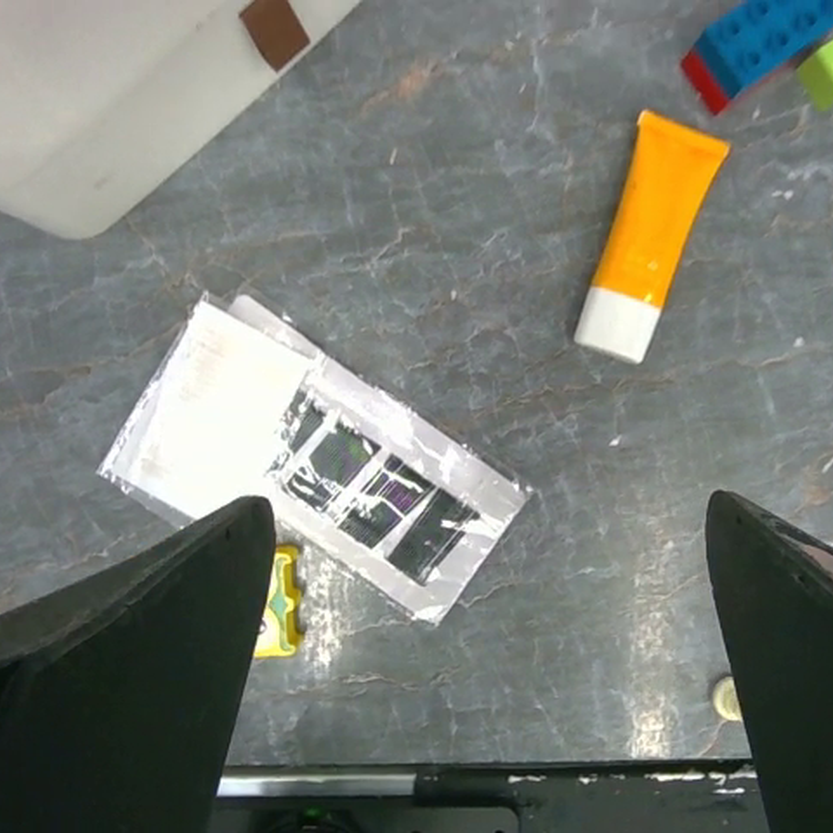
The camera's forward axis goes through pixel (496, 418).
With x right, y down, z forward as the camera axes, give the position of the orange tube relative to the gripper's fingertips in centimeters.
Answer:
[9.1, -14.5, 21.0]
